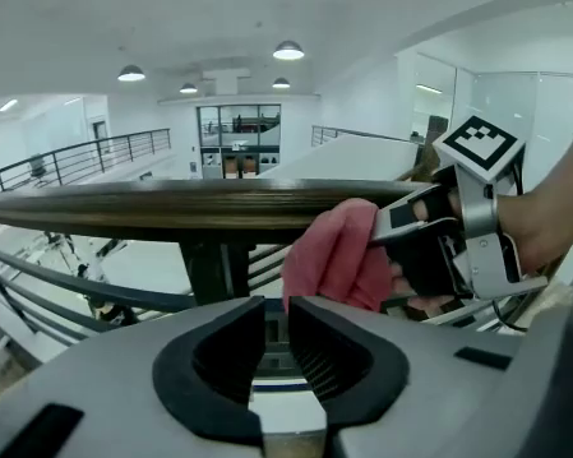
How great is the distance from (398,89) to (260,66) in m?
5.184

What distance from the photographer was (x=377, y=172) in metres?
1.824

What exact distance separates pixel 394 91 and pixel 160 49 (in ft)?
19.462

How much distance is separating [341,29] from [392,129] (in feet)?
8.859

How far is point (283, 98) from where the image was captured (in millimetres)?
6385

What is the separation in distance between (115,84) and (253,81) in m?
4.543

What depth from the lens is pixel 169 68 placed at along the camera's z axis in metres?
4.560

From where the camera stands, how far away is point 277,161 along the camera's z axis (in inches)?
318.54

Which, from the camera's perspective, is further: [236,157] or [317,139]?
[236,157]

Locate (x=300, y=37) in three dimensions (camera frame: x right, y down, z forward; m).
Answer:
(0.424, -4.883, 3.559)

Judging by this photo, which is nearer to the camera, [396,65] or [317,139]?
[396,65]

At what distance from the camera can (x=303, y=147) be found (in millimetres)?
7580

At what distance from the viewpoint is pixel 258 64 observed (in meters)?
5.015

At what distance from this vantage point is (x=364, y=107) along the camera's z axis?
3.265 meters

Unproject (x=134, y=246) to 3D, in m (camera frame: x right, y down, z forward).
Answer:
(-1.968, 0.287, 2.138)

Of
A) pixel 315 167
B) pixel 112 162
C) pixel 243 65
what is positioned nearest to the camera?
pixel 315 167

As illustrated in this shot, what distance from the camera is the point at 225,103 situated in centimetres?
638.3

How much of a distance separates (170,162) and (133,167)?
283.5cm

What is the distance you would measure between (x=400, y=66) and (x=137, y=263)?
4713 millimetres

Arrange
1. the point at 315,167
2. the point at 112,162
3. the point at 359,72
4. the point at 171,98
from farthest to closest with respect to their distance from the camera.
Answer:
1. the point at 171,98
2. the point at 112,162
3. the point at 359,72
4. the point at 315,167

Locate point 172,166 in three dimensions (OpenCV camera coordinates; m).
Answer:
(-5.046, -2.679, 7.478)

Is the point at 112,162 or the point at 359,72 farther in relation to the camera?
the point at 112,162

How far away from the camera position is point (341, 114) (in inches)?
177.25
